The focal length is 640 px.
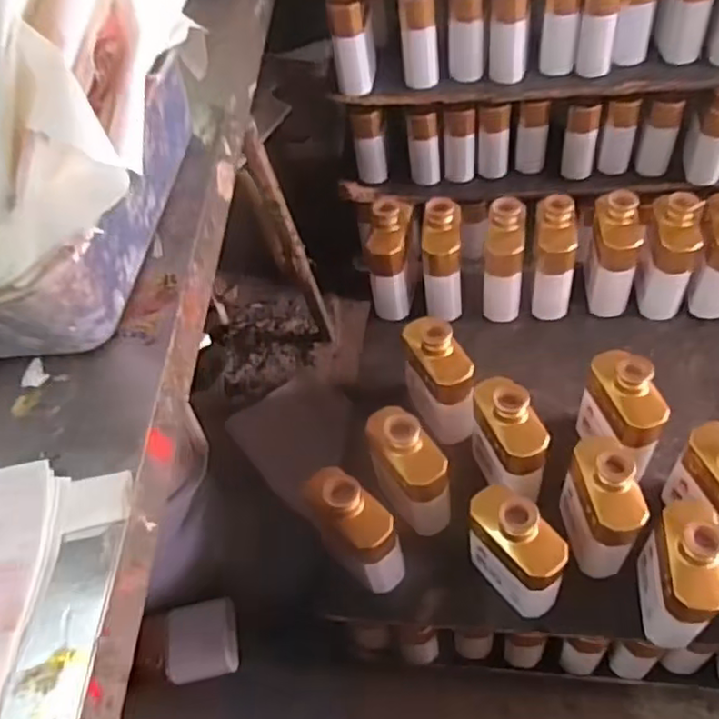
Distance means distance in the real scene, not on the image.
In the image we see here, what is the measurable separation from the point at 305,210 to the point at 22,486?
1.197m

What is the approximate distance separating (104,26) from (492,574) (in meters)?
0.607

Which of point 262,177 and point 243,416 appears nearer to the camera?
point 262,177

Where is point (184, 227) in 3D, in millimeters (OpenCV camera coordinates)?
(-163, -121, 658)

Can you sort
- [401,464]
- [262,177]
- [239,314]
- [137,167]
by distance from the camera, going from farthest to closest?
[239,314] > [262,177] > [401,464] > [137,167]

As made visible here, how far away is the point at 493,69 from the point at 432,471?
70.3 cm

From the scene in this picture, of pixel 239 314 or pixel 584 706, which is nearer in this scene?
pixel 584 706

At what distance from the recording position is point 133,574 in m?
0.451

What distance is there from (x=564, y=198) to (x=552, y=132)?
315mm

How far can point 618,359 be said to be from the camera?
2.336 feet

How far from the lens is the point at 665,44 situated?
1035 mm

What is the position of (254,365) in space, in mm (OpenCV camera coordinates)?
(-203, 20, 1303)

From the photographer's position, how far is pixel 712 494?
0.628 meters

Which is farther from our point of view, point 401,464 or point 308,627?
point 308,627

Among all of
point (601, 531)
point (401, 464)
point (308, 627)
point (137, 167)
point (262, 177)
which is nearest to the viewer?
point (137, 167)

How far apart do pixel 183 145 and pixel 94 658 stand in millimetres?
507

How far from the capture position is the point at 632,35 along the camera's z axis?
1.033 m

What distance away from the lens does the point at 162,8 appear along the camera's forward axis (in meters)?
0.620

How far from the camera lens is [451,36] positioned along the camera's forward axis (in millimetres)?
1040

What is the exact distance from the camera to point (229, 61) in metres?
0.854

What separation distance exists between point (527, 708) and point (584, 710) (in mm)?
81

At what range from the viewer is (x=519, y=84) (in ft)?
3.550

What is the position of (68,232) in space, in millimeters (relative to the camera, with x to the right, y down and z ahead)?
(-199, -84, 483)
